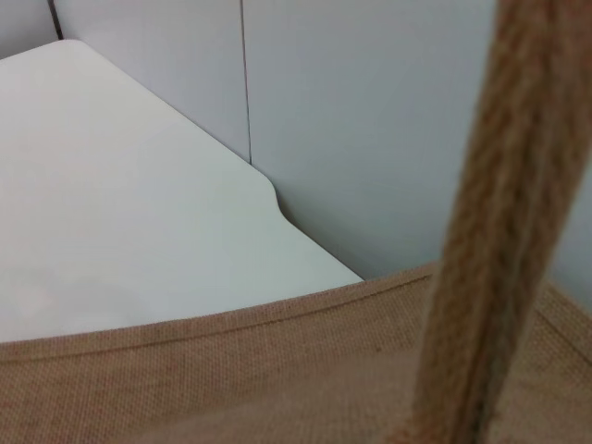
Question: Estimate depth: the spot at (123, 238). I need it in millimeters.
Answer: That's 455 mm.

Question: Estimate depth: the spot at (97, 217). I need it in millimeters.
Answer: That's 473 mm.

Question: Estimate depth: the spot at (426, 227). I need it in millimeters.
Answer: That's 385 mm.

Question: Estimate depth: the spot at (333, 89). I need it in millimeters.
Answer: That's 390 mm.

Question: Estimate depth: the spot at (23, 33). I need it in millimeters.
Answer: That's 719 mm.

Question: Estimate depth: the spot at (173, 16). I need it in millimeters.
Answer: That's 512 mm.

